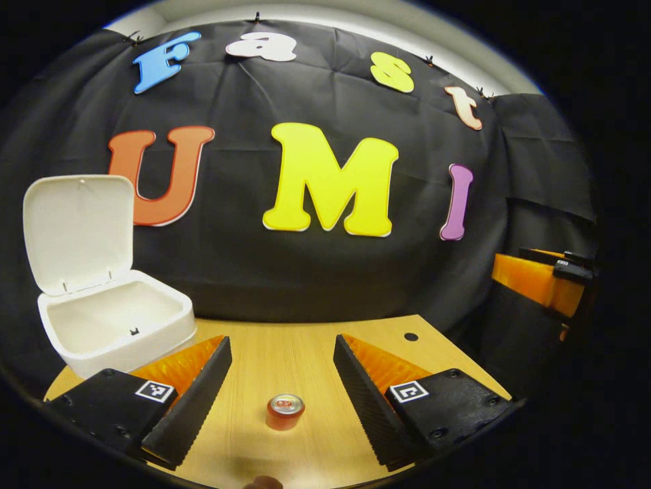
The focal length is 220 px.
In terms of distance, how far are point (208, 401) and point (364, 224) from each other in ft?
1.69

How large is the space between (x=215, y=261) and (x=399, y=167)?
55.0cm

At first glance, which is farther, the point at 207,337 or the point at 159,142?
the point at 207,337

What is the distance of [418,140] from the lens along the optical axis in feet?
1.80

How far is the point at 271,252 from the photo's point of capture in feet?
1.63

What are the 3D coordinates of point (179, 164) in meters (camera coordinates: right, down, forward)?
(-0.332, -0.220, 0.389)

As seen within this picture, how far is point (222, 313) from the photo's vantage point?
538 millimetres

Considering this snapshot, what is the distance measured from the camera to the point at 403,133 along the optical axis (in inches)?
20.91

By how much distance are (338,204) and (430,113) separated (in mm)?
536

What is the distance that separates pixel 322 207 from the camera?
494mm

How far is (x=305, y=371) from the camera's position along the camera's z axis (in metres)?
0.44

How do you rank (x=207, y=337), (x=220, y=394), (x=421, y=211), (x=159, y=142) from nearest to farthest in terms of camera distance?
(x=220, y=394) → (x=159, y=142) → (x=207, y=337) → (x=421, y=211)

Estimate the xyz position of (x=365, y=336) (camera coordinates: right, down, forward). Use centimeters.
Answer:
(14.0, 33.1, 63.4)

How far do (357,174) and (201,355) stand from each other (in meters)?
0.51

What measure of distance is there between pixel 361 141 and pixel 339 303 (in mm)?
518

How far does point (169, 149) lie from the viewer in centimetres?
37.3

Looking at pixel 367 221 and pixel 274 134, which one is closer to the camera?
pixel 274 134

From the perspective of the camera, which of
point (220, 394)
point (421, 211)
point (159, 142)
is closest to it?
point (220, 394)

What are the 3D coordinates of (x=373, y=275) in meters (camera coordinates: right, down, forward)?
(0.140, 0.100, 0.611)

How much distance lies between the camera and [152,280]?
251mm

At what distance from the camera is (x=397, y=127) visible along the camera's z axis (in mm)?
522

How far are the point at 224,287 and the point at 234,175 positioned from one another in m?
0.31

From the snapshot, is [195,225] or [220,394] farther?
[195,225]
